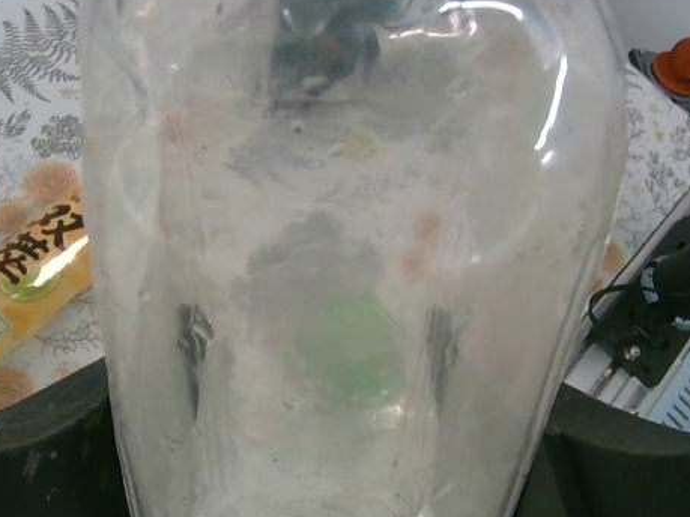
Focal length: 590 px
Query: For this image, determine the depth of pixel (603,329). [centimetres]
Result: 53.7
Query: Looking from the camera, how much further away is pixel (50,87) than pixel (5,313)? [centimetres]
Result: 13.8
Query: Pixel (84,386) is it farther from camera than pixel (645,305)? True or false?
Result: False.
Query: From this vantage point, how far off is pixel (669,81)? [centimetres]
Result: 77.7
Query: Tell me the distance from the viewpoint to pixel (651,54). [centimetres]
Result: 77.2
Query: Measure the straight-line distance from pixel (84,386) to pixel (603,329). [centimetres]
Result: 52.4
